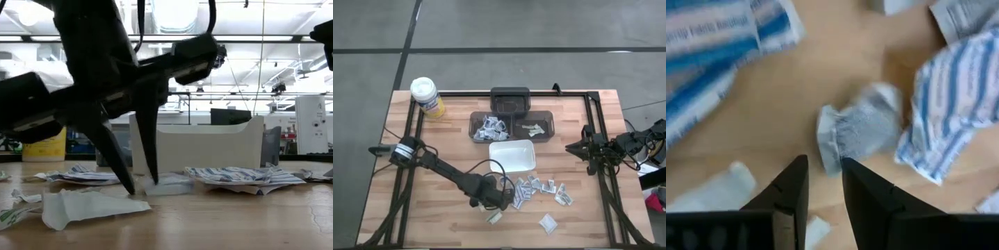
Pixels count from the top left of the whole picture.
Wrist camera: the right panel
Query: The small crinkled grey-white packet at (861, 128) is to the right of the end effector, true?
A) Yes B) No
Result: A
